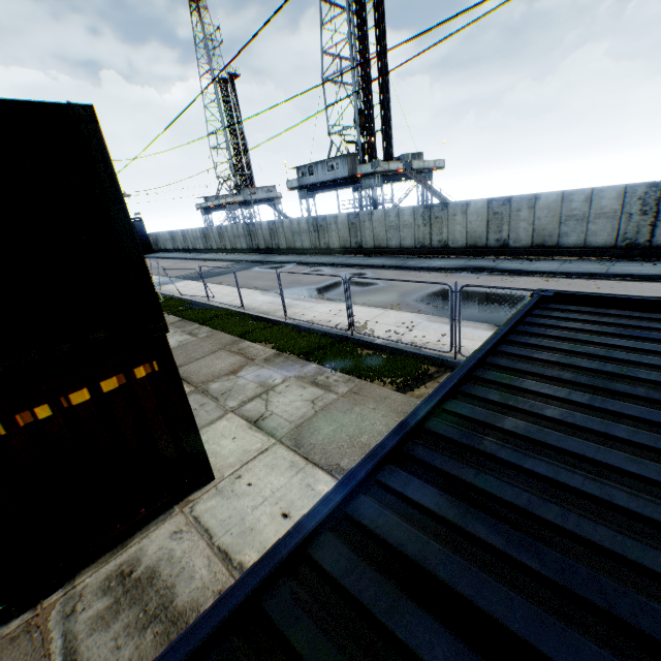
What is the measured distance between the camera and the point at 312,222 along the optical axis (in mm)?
29891

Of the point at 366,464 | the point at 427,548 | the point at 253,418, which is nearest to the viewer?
the point at 427,548

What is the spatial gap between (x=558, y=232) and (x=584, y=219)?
1214 millimetres

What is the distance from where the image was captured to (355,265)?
24.2 m

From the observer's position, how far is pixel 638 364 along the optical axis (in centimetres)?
288

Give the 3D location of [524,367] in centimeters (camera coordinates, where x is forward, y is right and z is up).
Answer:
(305, 179, -34)

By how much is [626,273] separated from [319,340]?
13522mm

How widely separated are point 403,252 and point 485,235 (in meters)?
5.95

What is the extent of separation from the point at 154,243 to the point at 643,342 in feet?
213

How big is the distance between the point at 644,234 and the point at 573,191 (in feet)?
12.2

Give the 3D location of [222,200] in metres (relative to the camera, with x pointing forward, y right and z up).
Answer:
(54.16, -17.69, 21.24)

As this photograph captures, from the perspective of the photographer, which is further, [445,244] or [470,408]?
[445,244]

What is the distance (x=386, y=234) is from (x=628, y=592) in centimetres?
2522

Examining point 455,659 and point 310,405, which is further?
point 310,405

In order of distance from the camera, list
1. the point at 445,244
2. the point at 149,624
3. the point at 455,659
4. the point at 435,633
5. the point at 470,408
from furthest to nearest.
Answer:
the point at 445,244, the point at 149,624, the point at 470,408, the point at 435,633, the point at 455,659

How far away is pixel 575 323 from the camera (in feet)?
12.3

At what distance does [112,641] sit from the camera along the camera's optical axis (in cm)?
398

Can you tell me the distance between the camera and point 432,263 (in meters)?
20.8

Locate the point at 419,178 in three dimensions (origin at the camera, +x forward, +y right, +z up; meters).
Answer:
(32.59, 8.81, 15.02)

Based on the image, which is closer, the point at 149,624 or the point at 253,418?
the point at 149,624

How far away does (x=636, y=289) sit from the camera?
41.9ft

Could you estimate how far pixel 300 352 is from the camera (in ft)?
36.3

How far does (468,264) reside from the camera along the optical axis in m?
19.2
